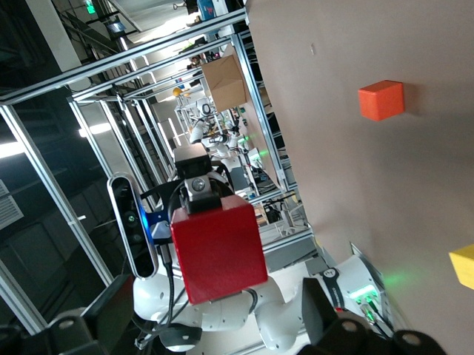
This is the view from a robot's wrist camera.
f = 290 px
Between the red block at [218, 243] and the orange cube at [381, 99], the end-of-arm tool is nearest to the red block.
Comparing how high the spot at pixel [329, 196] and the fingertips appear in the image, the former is higher.
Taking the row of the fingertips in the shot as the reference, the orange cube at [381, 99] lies above it.
